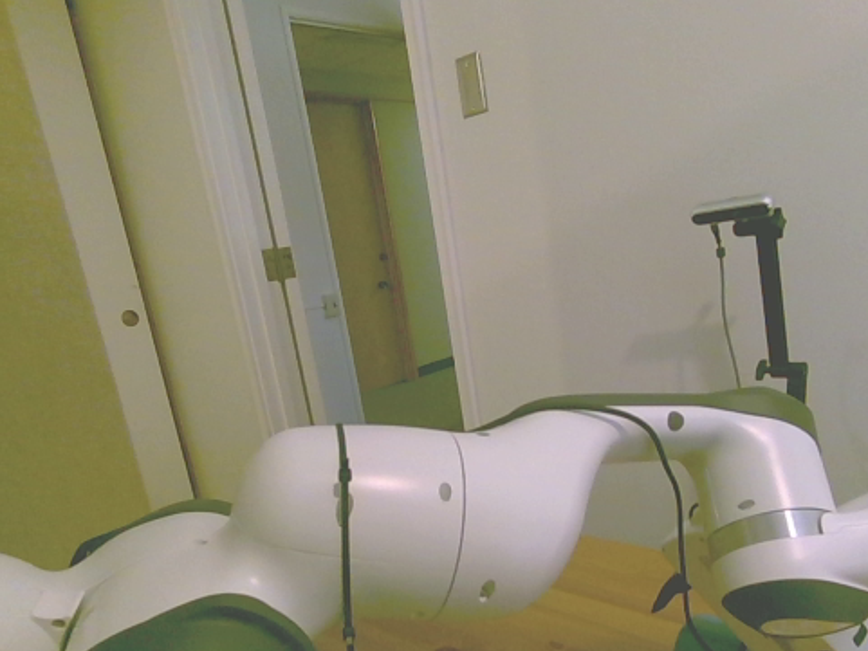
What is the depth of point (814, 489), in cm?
48.9
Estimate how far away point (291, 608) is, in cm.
35.2
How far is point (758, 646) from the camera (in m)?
0.653
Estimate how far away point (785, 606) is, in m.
0.462
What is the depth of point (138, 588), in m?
0.344
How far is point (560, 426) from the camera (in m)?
0.437
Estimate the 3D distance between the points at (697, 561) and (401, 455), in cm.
38.2
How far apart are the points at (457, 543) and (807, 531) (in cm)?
24.5
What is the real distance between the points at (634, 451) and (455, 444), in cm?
16.0
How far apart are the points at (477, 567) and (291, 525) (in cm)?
9.6
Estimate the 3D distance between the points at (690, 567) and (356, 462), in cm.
41.0
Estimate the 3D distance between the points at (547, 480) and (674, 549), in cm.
31.3
